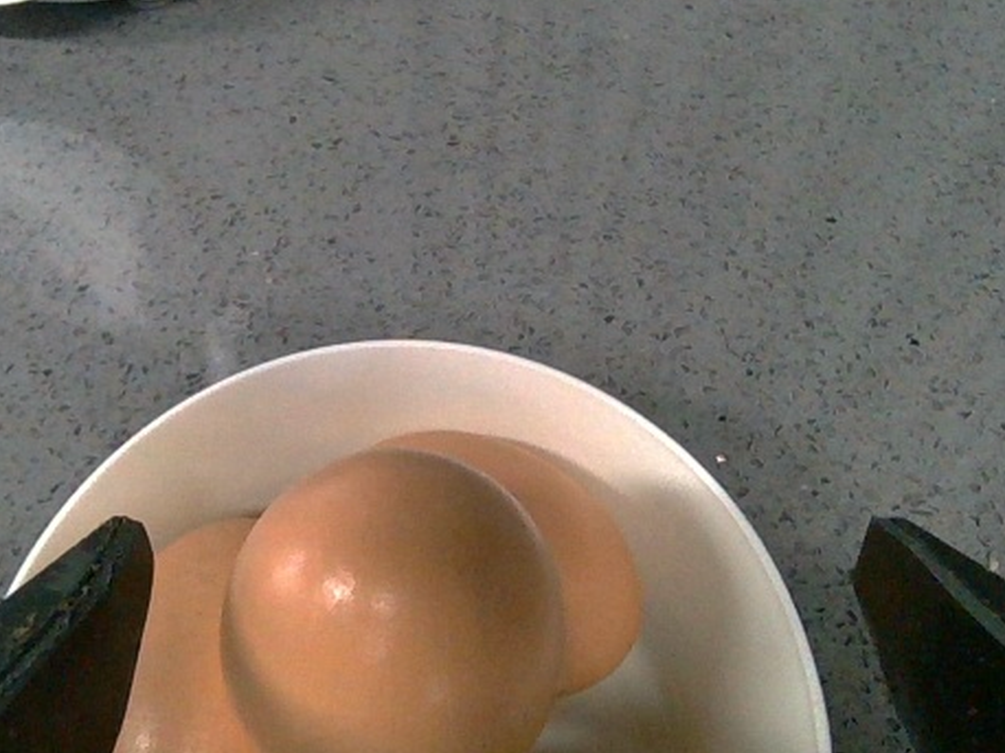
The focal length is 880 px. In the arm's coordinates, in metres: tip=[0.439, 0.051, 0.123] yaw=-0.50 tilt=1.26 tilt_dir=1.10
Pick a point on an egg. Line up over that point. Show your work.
Egg: at (389, 622)
Going straight down, the gripper lands at: (483, 542)
Gap right in the picture ≈ -0.010 m
Gap up in the picture ≈ -0.012 m
Picture right, in the arm's axes = (cos(yaw), sin(yaw)) = (cos(-0.50), sin(-0.50)) = (0.878, -0.479)
Picture up, in the arm's axes = (-sin(yaw), cos(yaw)) = (0.479, 0.878)
Move = gap right × picture right + gap up × picture up = -0.010 × (0.878, -0.479) + (-0.012) × (0.479, 0.878) = (-0.015, -0.006) m
New position = tip + move = (0.439, 0.051) + (-0.015, -0.006) = (0.424, 0.045) m
Length of the move = √((-0.015)² + (-0.006)²) = 0.016 m
Lined up before moving (within 0.02 m)? 0.016 < 0.02, so yes
